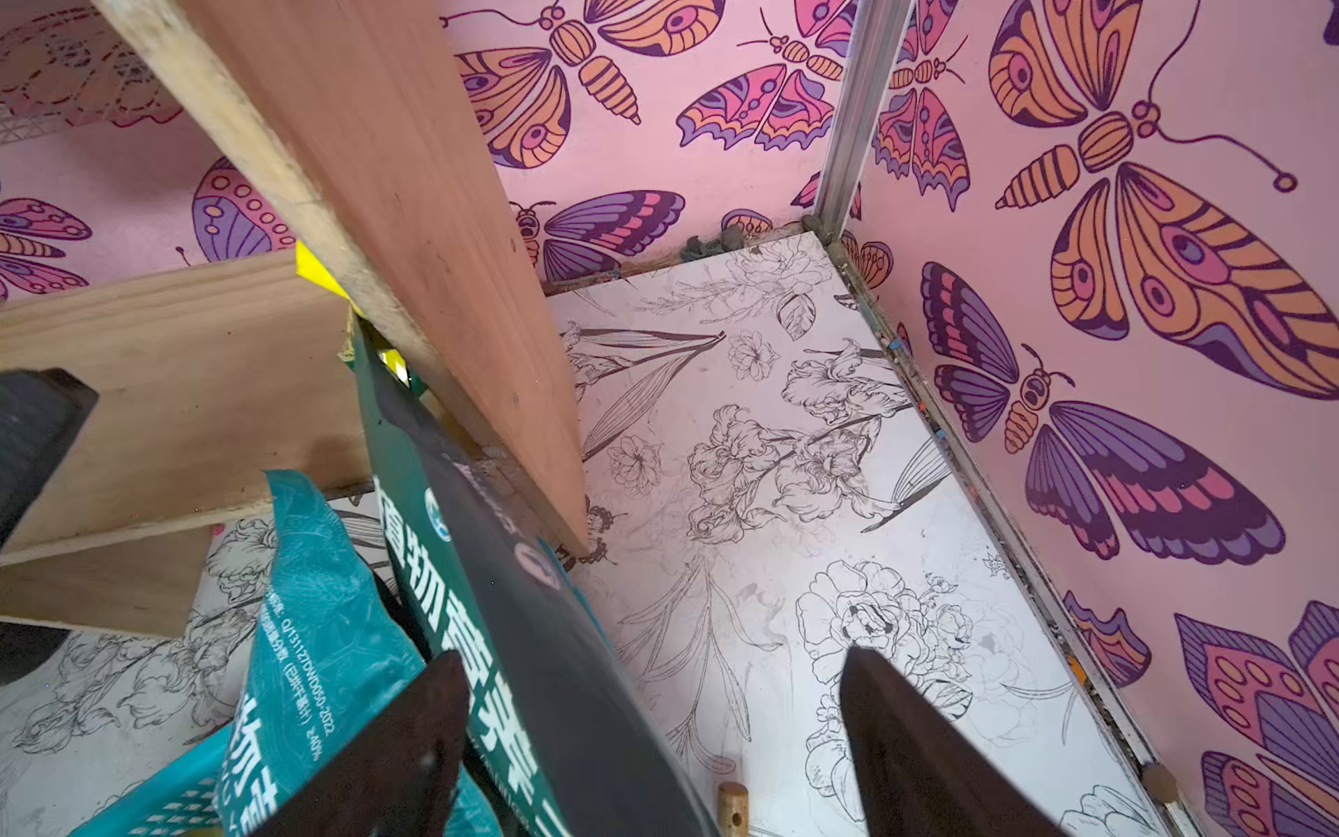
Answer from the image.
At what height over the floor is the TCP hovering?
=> ~13.1 inches
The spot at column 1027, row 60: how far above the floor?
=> ~9.5 inches
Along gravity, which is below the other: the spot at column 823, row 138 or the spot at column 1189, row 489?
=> The spot at column 823, row 138
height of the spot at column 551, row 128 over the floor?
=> ~6.5 inches
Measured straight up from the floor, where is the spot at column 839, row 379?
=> ~0.0 inches
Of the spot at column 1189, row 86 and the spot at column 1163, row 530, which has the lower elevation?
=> The spot at column 1163, row 530
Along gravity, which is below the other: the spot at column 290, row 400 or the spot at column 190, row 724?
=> The spot at column 190, row 724
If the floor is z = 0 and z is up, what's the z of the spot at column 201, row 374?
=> ~8.6 inches
